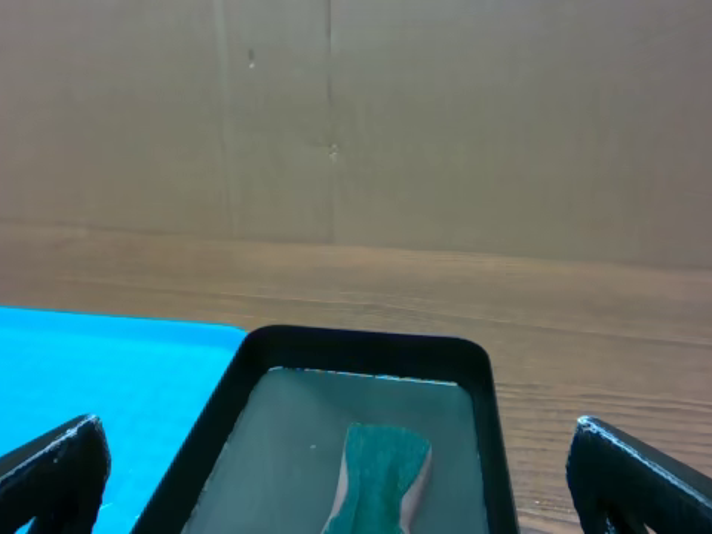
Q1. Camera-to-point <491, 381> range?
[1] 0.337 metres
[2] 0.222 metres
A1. 1

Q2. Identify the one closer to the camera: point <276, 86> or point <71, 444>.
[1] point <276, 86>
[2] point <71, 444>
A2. 2

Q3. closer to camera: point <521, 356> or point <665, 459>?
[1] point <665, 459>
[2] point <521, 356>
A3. 1

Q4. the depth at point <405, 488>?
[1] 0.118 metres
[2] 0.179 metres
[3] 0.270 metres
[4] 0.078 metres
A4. 3

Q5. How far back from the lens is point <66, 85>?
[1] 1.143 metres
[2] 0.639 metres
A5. 2

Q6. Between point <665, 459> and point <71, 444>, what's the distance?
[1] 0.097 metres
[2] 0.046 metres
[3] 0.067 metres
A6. 1

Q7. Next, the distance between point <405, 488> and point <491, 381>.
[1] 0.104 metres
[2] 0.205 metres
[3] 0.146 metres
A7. 1

